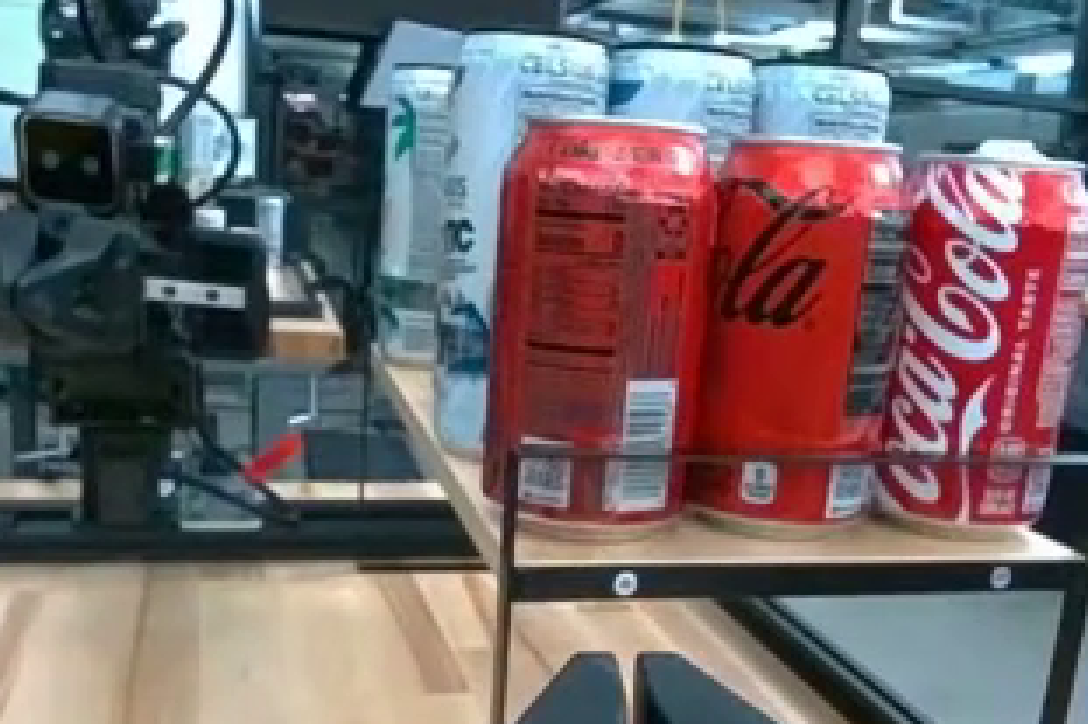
Q: The red cola can located at (x=1002, y=260): how wide?
A. 12.2 cm
B. 5.7 cm
C. 25.9 cm
A: B
Q: What's the physical length of the red cola can located at (x=1002, y=260)?
A. 19.1 cm
B. 12.9 cm
A: B
Q: distance camera the red cola can located at (x=1002, y=260)
A. 36.6 cm
B. 52.9 cm
A: A
Q: How far is the white can located at (x=820, y=103) from me, looking through this camera?
A. 43.4 cm
B. 88.5 cm
A: A
